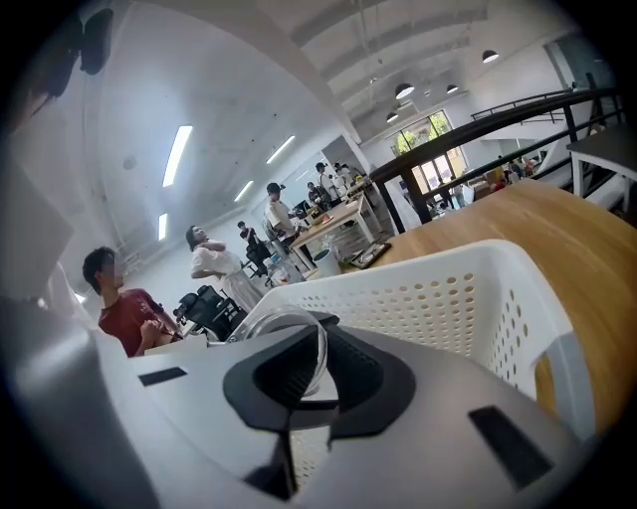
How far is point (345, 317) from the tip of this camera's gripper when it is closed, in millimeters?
123

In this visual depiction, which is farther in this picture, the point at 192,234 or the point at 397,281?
the point at 192,234

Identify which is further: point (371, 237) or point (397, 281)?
point (371, 237)

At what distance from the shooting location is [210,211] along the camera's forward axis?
5.03 m

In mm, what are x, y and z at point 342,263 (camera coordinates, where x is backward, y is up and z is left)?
(-628, -49, -86)

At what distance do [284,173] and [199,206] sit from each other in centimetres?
343.9

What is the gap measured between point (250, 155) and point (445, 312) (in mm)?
5901

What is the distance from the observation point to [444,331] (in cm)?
13.9

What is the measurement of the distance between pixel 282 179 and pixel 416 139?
547.5 cm

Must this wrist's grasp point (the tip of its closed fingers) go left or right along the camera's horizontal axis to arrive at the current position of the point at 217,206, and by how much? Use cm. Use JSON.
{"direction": "left", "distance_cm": 425.2}

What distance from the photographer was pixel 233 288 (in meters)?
1.53

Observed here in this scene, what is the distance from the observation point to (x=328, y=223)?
1.63 meters

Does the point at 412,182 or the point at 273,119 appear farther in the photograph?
the point at 273,119

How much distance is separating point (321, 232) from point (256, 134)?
4100 millimetres

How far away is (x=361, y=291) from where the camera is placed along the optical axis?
0.17 m

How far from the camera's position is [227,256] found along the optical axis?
1593mm

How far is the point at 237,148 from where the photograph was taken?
350.0 centimetres

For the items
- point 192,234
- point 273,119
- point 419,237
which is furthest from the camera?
point 273,119

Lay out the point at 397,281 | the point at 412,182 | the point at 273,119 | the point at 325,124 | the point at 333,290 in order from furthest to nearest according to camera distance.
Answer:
the point at 325,124 > the point at 273,119 > the point at 412,182 > the point at 333,290 > the point at 397,281

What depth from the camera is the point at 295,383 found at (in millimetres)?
74

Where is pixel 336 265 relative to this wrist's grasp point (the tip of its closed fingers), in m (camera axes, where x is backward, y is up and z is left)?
(-0.461, 0.002, -0.062)

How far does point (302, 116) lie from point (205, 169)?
3298 millimetres

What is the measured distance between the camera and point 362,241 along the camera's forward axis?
2796 mm

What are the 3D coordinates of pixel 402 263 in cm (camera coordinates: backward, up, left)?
(-13.2, -1.1, -7.5)

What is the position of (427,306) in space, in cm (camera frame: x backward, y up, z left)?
(-13.8, -5.8, -11.3)

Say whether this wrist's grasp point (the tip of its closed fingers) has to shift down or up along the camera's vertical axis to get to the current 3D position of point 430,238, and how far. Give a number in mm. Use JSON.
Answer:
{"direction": "up", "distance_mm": 102}

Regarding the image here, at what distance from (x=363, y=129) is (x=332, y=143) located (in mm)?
1809
